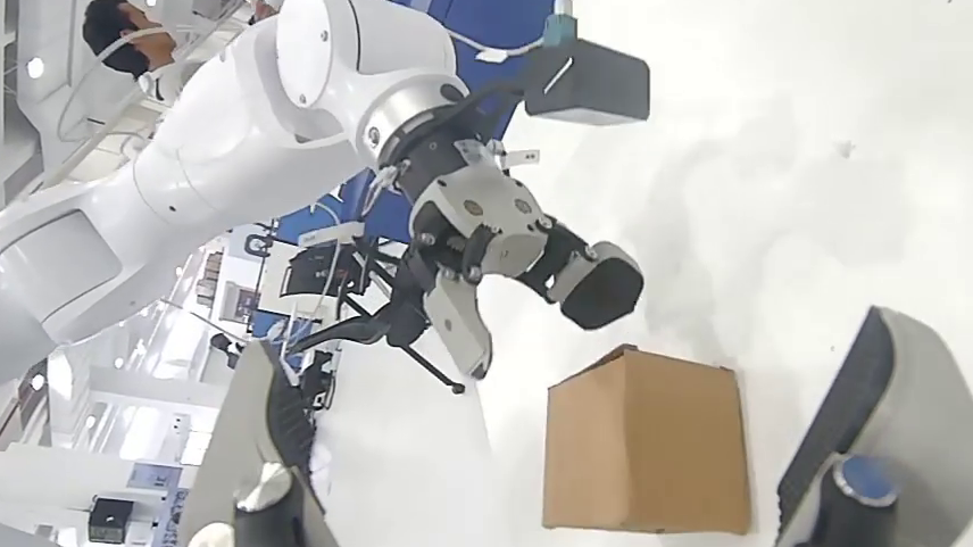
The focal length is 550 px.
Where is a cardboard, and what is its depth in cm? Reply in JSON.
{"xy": [642, 434], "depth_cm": 26.9}
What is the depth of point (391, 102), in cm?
31.4
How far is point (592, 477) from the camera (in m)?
0.278
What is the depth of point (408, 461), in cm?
293.1
